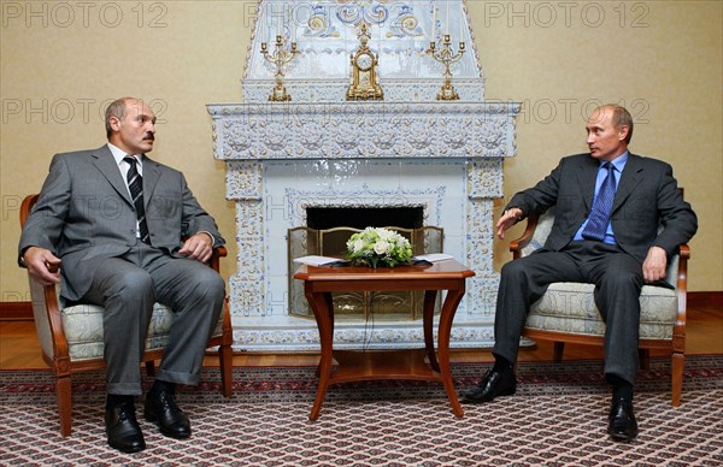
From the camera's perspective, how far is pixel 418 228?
4.52 m

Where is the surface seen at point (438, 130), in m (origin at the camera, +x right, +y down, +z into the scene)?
(0.47, -0.63, 4.25)

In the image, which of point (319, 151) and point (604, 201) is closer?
point (604, 201)

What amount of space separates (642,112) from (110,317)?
4.12m

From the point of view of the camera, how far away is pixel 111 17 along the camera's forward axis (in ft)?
16.2

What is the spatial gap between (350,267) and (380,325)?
136 centimetres

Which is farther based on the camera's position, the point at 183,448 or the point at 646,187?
the point at 646,187

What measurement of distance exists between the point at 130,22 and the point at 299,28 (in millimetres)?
1303

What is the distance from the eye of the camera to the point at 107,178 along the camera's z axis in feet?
10.2

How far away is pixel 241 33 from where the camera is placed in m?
4.96

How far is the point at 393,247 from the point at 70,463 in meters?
1.51

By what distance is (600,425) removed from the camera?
280 cm

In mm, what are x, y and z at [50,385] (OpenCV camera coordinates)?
(-1553, 760, 3451)

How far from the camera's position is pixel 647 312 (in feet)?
9.81

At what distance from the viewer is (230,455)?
8.21 ft

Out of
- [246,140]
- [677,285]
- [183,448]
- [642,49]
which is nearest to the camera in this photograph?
[183,448]

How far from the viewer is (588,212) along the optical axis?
11.3 ft

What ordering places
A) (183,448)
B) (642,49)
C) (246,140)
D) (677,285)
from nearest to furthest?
(183,448), (677,285), (246,140), (642,49)

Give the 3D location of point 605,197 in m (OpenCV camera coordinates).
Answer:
(1.20, -0.17, 3.41)

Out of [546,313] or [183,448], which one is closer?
[183,448]

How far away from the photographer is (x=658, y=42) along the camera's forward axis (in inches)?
202

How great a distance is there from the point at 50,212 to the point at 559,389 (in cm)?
245

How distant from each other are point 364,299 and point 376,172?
0.81m
